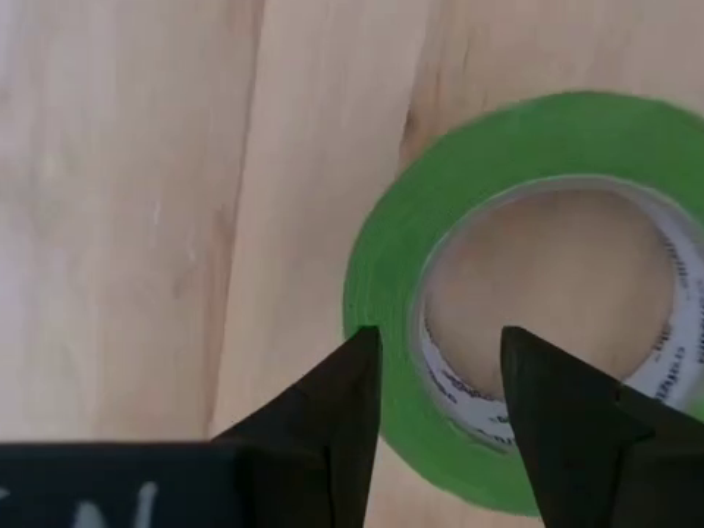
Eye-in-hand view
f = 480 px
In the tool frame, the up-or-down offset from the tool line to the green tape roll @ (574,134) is 5 cm up.
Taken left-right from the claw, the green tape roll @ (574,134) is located 3 cm right.
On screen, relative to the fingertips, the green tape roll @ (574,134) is higher.
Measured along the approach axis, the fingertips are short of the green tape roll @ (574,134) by 2 cm.
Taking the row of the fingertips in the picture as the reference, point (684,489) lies below it.
